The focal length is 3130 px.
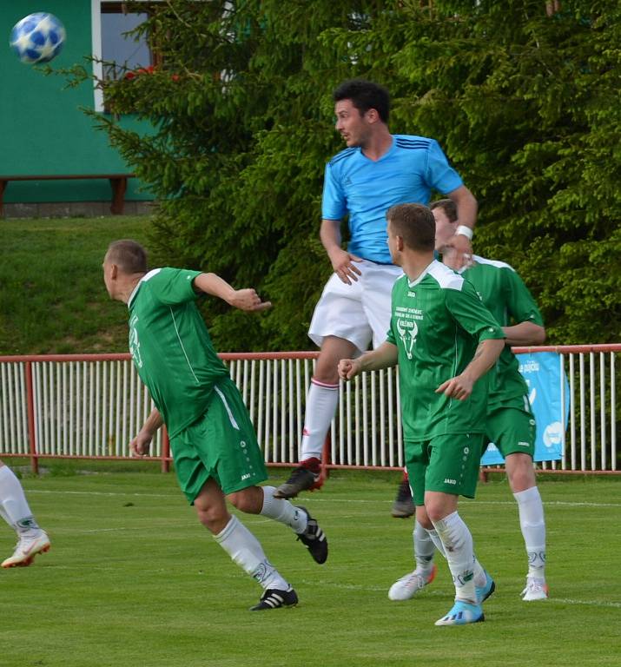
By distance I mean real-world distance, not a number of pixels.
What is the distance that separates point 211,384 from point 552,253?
85.3 ft

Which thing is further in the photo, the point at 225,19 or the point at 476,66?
the point at 225,19

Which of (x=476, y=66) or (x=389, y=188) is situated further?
(x=476, y=66)

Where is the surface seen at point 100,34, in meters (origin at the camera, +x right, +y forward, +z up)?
(-5.30, 79.00, 7.55)

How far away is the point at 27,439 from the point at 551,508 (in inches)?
668

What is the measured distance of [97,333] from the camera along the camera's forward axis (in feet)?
205

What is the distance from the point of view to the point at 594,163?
38.7 meters

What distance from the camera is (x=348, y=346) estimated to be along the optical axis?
1902cm

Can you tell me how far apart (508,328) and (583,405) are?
17.4 metres

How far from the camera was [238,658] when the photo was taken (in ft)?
39.5

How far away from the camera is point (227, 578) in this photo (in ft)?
58.3

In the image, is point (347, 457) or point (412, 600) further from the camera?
point (347, 457)

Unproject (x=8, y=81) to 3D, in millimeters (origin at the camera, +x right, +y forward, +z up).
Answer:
(-7653, 79312, 6388)

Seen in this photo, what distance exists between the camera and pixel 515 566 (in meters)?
18.1

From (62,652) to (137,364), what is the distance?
10.7 ft

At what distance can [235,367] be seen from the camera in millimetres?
38906

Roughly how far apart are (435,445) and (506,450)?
2.10m

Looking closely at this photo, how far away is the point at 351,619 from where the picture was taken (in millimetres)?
14172

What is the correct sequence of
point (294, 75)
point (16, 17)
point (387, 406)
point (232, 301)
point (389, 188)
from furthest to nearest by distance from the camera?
point (16, 17), point (294, 75), point (387, 406), point (389, 188), point (232, 301)

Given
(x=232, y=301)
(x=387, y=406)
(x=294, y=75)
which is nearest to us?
(x=232, y=301)

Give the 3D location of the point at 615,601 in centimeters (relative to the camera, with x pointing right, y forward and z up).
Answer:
(143, 1465, -125)

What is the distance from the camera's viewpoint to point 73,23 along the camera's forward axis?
259ft

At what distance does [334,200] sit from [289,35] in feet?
103
